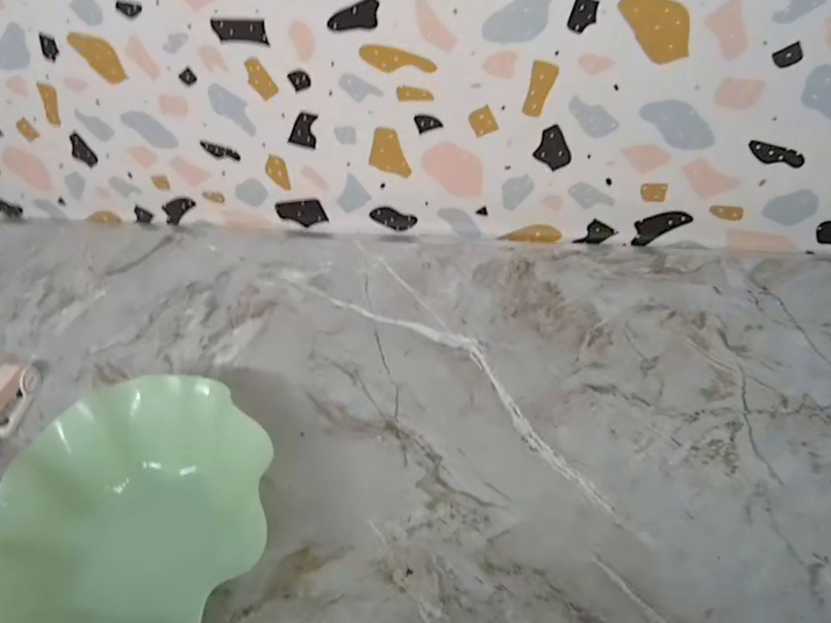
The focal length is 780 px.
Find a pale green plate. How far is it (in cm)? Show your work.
Pixel: (122, 517)
Endpoints: (29, 445), (209, 594)
Size in pixels = √((209 - 29)² + (594 - 445)²) = 234 px
Actual size ≈ 18.8 cm
Depth = focal length · actual size / size in pixels = 780 · 18.8 / 234 = 62.7 cm
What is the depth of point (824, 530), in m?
0.509
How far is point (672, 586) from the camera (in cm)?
50.9
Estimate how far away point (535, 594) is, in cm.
52.6
